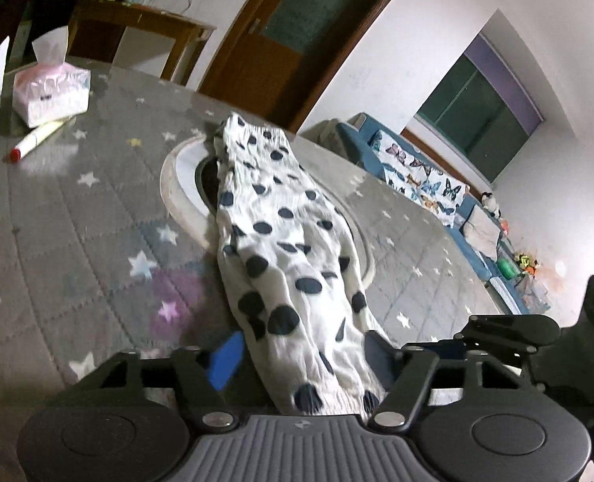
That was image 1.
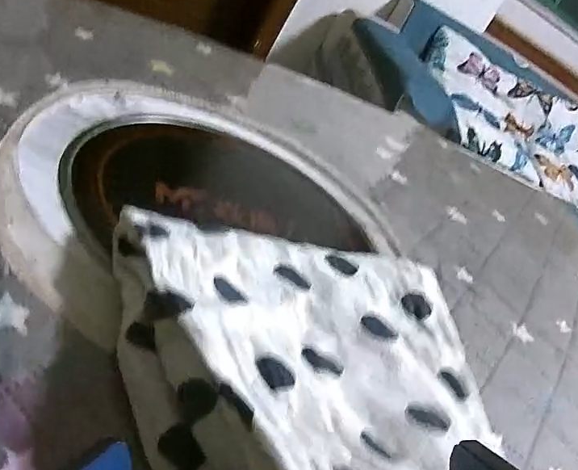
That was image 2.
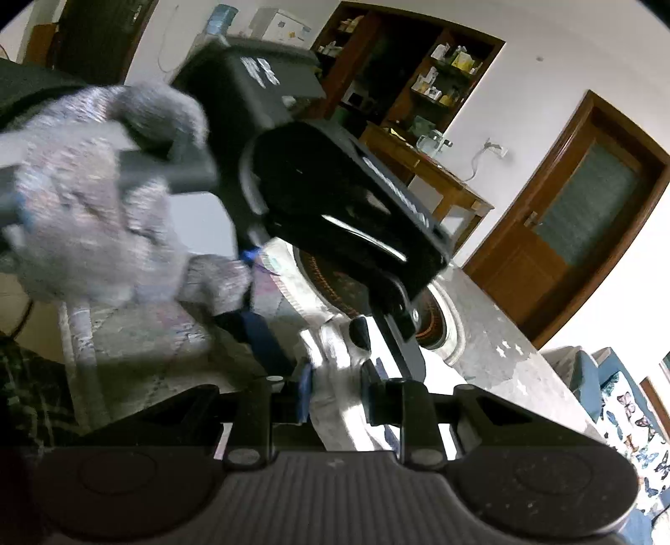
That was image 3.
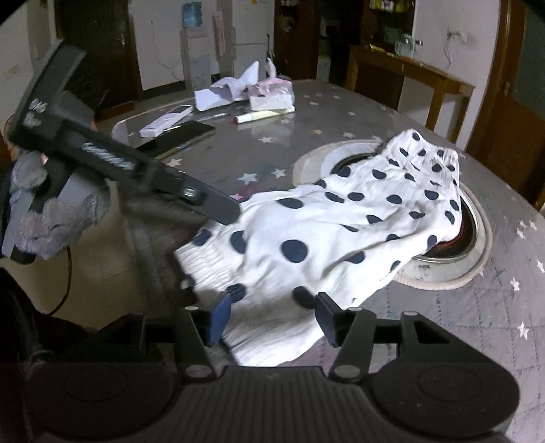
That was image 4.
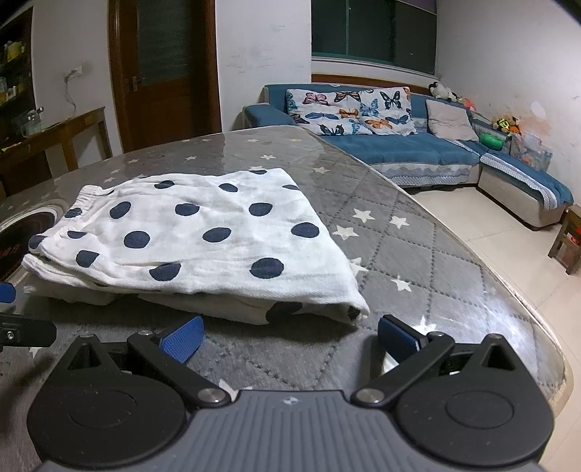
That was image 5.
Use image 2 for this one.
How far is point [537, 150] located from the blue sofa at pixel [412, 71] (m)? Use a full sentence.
The direct distance between point [537, 150] and the blue sofa at pixel [412, 71] works out to 0.94 meters.
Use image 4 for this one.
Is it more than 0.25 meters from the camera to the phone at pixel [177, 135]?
Yes
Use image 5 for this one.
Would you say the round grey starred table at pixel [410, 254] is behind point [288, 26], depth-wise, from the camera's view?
No
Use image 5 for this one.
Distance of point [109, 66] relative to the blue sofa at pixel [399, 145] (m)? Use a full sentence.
The 3D distance between the blue sofa at pixel [399, 145] and point [109, 66] comes to 2.32 meters.
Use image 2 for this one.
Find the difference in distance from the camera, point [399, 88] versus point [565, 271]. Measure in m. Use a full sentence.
From the camera, point [399, 88] is more distant than point [565, 271] by 0.98 meters.
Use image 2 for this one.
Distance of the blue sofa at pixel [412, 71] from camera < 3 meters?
Yes
